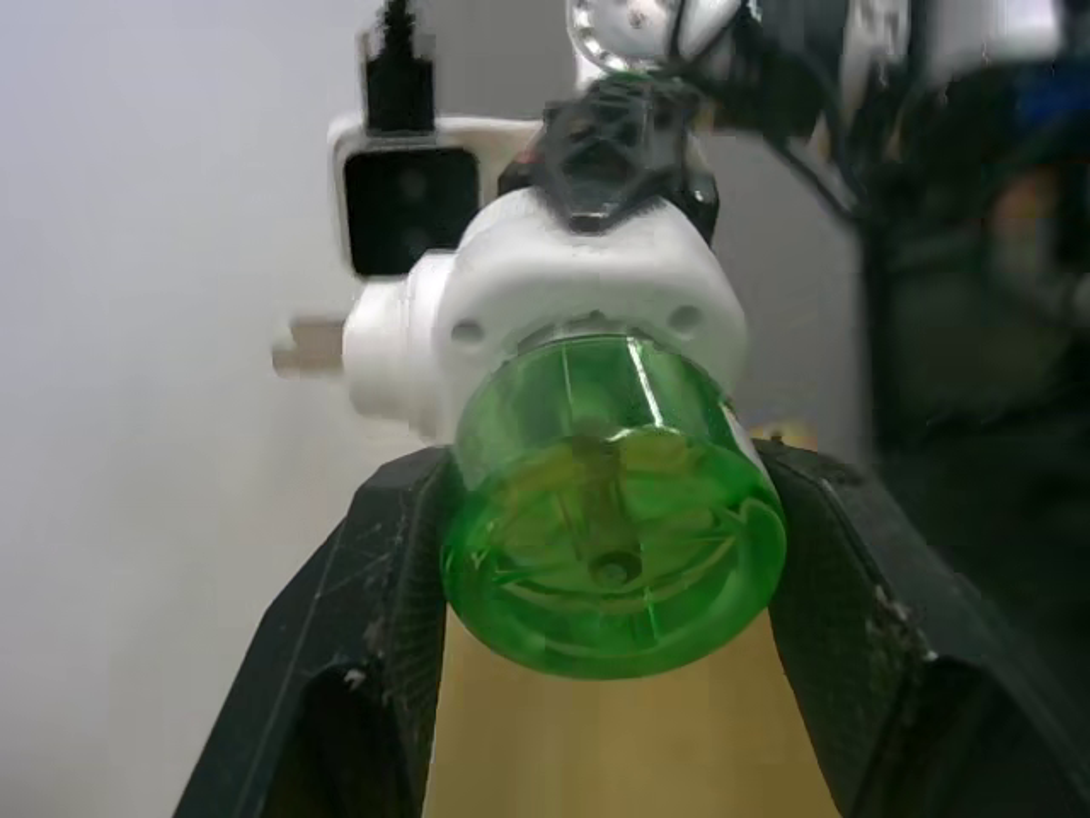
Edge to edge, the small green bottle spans 0.036 meters.
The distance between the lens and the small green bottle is 0.079 meters.
